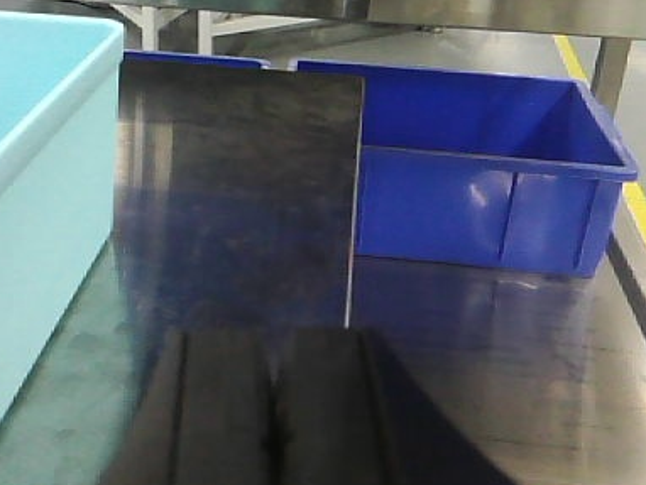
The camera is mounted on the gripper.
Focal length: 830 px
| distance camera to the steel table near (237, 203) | 17.5 inches |
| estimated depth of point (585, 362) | 41.9 inches |
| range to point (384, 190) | 46.7 inches |
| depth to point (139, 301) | 14.3 inches |
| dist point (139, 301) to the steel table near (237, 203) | 3.9 inches |
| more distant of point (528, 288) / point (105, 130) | point (528, 288) |
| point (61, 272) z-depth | 13.2 inches |
